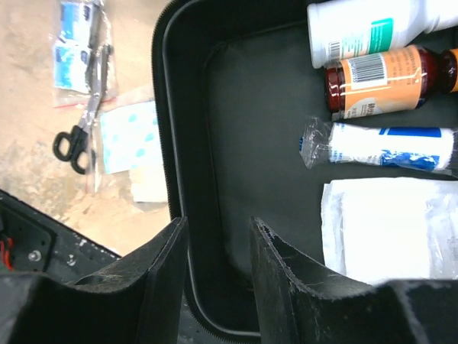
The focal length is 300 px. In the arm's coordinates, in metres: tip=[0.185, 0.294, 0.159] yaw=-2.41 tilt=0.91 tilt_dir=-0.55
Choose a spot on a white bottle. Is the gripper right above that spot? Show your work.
White bottle: pixel (346, 28)
Where the gripper would land: (269, 205)
Offset right in the image ≈ 0.065 m
Offset up in the image ≈ 0.129 m
Image right, in the arm's axes = (cos(yaw), sin(yaw)) = (cos(-2.41), sin(-2.41)) = (-0.744, -0.668)
Image up, in the arm's axes = (-sin(yaw), cos(yaw)) = (0.668, -0.744)
Move = offset right × image right + offset up × image up = 0.065 × (-0.744, -0.668) + 0.129 × (0.668, -0.744) = (0.038, -0.139) m
Target = tip + move = (0.185, 0.294) + (0.038, -0.139) = (0.223, 0.155) m
Distance to move = √(0.038² + (-0.139)²) = 0.144 m
Lined up (within 0.02 m)? 0.144 ≥ 0.02, so no
